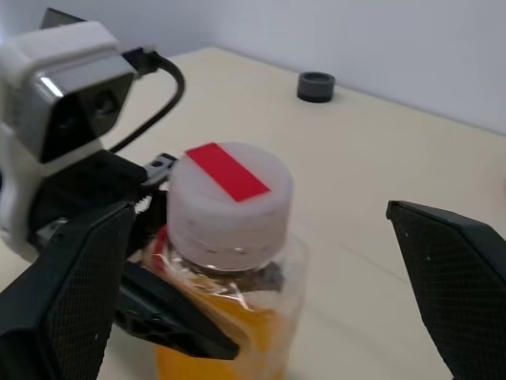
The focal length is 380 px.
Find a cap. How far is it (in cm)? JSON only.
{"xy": [229, 202], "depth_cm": 10.9}
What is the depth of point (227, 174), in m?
0.120
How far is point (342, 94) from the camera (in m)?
0.662
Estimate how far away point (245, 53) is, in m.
0.789
